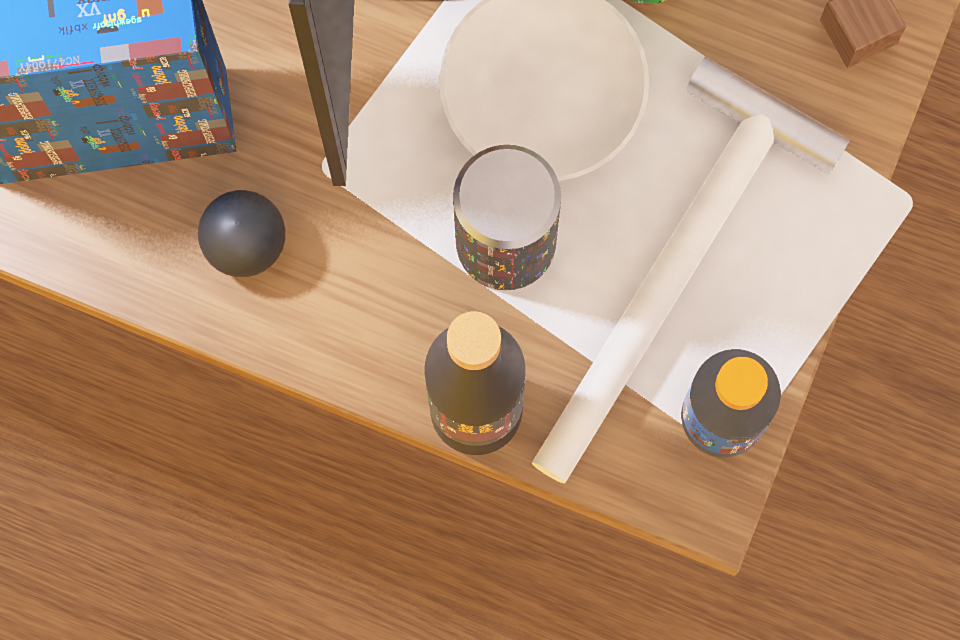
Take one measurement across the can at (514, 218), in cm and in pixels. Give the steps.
True size ≈ 6.3 cm
Edges: (454, 218), (558, 218)
Apparent size = 558 - 454 = 104 px
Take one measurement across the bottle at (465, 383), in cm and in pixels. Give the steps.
True size ≈ 5.8 cm
Edges: (426, 383), (524, 383)
Apparent size = 524 - 426 = 98 px
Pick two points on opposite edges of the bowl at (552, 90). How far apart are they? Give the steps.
True size ≈ 13.6 cm
Edges: (440, 90), (648, 90)
Apparent size = 648 - 440 = 208 px
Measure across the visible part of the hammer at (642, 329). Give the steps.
True size ≈ 29.1 cm
Edges: (556, 480), (776, 98)
Apparent size = √((776 - 556)² + (480 - 98)²) = 441 px
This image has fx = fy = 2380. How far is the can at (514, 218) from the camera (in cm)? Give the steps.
Depth = focal length × true size / apparent size = 2380 × 6.3 / 104 = 144.2 cm
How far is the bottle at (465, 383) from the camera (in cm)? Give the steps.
Depth = focal length × true size / apparent size = 2380 × 5.8 / 98 = 140.9 cm
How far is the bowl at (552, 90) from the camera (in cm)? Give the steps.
Depth = focal length × true size / apparent size = 2380 × 13.6 / 208 = 155.6 cm
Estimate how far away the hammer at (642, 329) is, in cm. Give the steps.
Depth = focal length × true size / apparent size = 2380 × 29.1 / 441 = 157.0 cm
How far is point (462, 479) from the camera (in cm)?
214.3
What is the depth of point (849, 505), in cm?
213.7
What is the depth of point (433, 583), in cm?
212.4
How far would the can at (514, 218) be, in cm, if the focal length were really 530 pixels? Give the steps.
Depth = focal length × true size / apparent size = 530 × 6.3 / 104 = 32.1 cm
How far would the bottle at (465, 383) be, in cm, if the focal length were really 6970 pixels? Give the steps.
Depth = focal length × true size / apparent size = 6970 × 5.8 / 98 = 412.5 cm
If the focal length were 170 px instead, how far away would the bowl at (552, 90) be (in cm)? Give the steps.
Depth = focal length × true size / apparent size = 170 × 13.6 / 208 = 11.1 cm
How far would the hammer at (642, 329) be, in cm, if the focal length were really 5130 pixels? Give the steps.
Depth = focal length × true size / apparent size = 5130 × 29.1 / 441 = 338.5 cm
